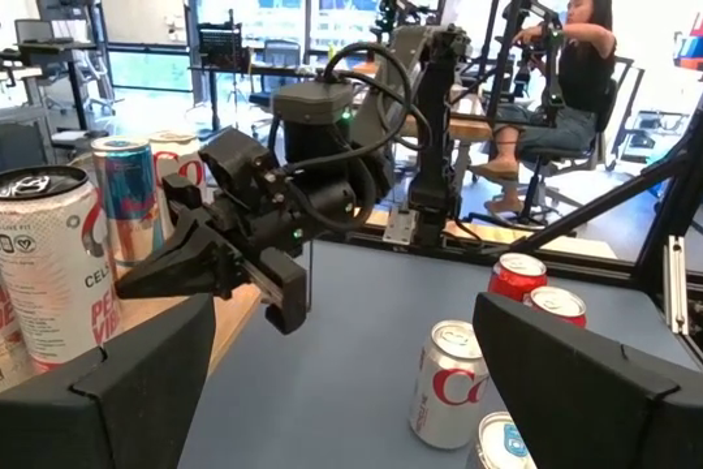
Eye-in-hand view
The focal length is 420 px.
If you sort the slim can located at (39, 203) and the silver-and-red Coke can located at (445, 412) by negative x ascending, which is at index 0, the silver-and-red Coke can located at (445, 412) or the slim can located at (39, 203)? the silver-and-red Coke can
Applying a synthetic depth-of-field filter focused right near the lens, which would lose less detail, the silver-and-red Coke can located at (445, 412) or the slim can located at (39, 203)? the slim can
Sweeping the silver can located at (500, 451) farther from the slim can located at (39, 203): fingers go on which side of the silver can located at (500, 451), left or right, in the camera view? left
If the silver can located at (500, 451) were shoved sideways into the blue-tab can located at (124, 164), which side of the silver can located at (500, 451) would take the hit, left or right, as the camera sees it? left
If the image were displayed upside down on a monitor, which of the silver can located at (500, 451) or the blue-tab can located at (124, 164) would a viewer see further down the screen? the blue-tab can
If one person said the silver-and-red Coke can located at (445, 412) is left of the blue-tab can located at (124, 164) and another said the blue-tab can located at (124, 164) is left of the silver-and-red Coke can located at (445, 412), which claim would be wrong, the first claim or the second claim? the first claim
